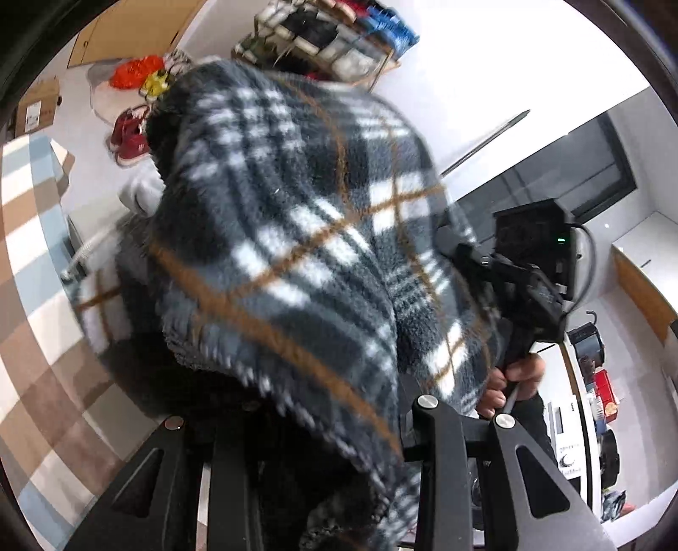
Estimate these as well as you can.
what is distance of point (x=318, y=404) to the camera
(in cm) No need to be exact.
Estimated at 6 centimeters.

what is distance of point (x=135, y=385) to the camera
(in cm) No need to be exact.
I'd say 17 centimeters.

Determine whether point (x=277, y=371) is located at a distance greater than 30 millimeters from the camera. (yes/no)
Yes

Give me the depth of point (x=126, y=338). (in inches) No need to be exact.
Close to 7 inches.

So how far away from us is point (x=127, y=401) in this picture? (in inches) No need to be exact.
6 inches.

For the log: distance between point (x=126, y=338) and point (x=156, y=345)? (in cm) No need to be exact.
I'd say 3 centimeters.

